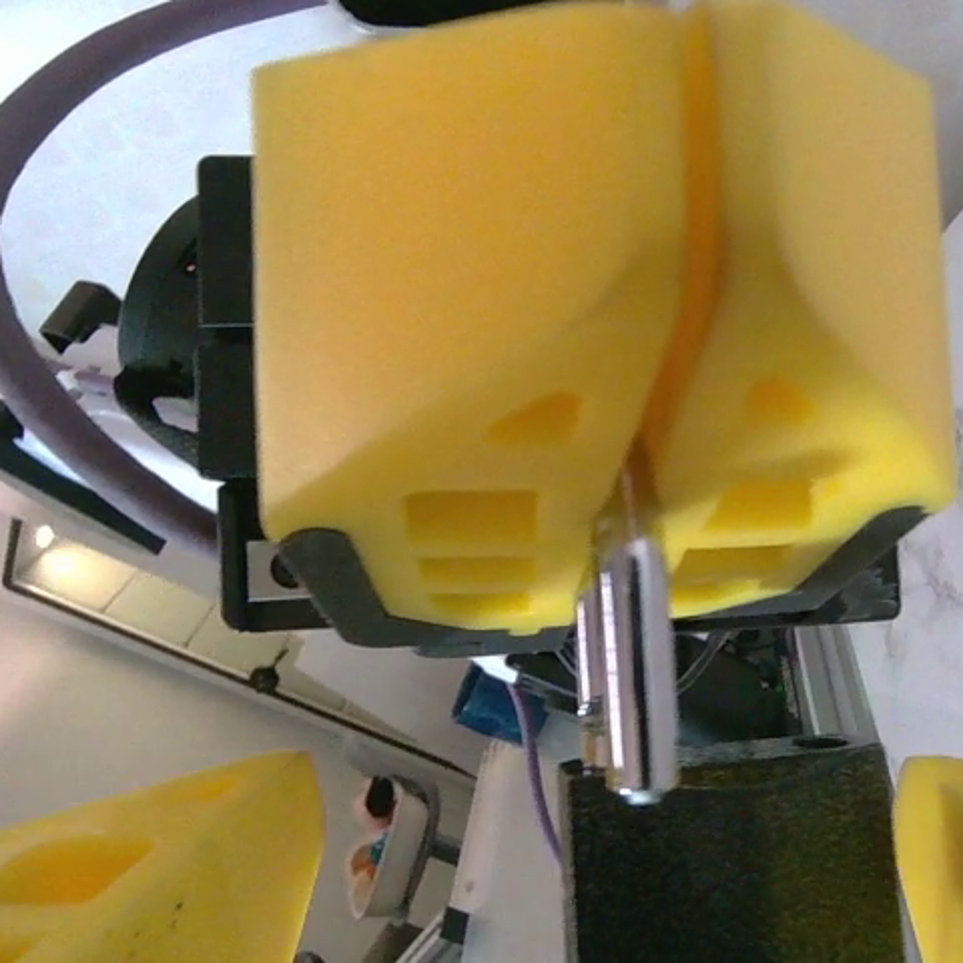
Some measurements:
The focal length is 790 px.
The in-plane displacement between the gripper axis and the slim silver key at column 620, row 683 amounts to 0 centimeters right and 4 centimeters up.
The camera depth at the slim silver key at column 620, row 683 is 6 centimeters.
